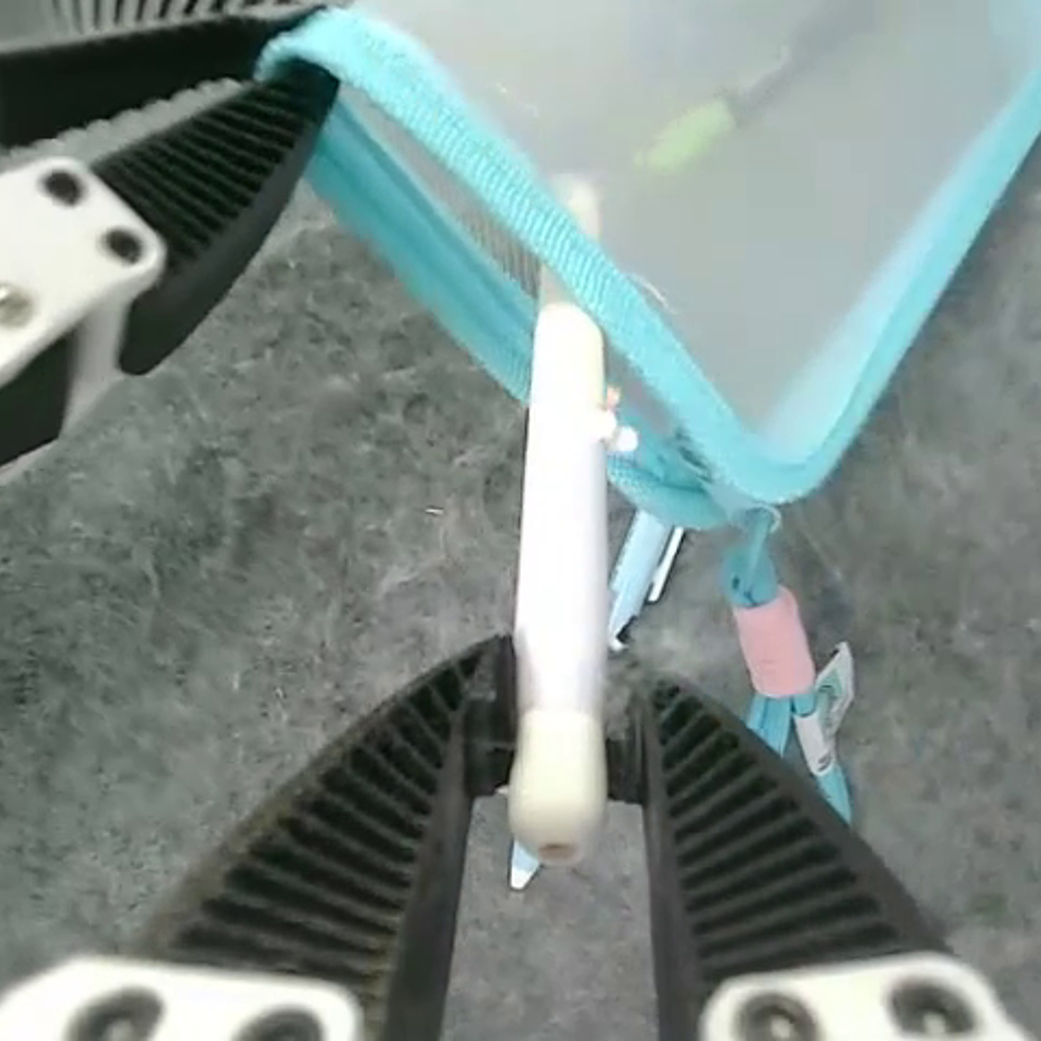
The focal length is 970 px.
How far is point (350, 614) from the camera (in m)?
0.268
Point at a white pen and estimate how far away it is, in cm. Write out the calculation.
Location: (560, 499)
Edge pixels: (519, 567), (606, 569)
Span in pixels = √((606 - 519)² + (569 - 567)²) = 87 px
Actual span ≈ 1.3 cm
Depth = focal length · actual span / span in pixels = 970 · 1.3 / 87 = 14.5 cm
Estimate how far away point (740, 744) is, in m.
0.113
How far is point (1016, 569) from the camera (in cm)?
29.0
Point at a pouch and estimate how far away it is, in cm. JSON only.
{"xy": [846, 196], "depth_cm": 24.5}
